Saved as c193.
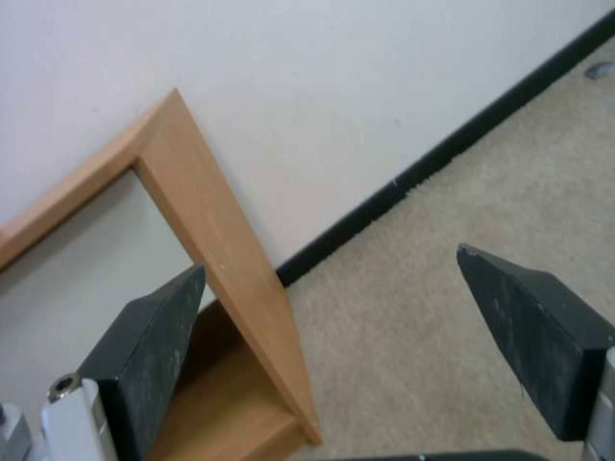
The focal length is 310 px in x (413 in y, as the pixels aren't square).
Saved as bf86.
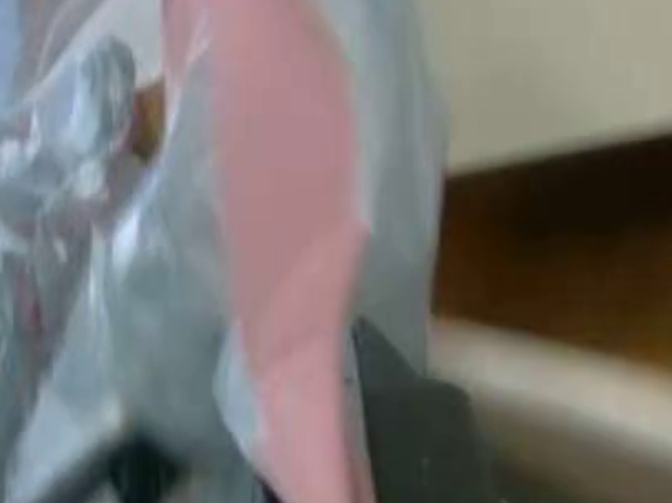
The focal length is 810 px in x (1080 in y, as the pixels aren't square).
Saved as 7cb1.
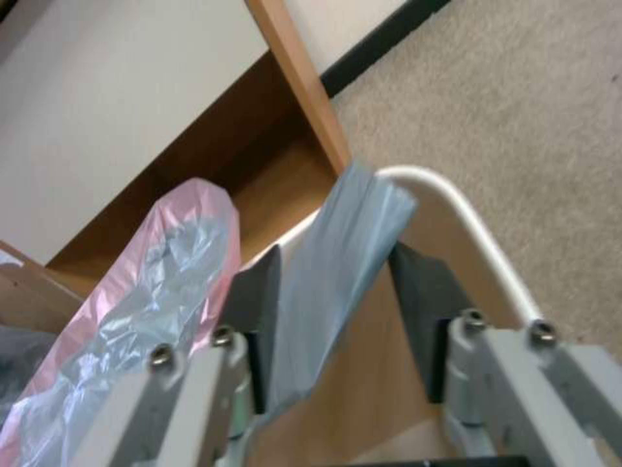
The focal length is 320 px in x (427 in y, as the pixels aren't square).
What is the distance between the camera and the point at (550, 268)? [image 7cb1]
38.5cm.
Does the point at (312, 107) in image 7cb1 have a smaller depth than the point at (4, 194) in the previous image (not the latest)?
Yep.
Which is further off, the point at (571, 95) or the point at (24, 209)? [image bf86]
The point at (24, 209).
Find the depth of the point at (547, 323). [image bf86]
66.2cm.
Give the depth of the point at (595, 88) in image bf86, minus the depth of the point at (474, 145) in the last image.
-11.3cm.
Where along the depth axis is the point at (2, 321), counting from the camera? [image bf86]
91.3cm.
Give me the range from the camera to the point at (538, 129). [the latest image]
47.9cm.
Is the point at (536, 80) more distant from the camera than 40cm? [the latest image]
Yep.
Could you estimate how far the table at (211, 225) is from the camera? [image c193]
45.8cm.
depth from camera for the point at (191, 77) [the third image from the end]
63.2cm.
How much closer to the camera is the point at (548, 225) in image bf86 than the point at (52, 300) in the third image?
11.8cm.
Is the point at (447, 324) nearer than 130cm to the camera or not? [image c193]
Yep.
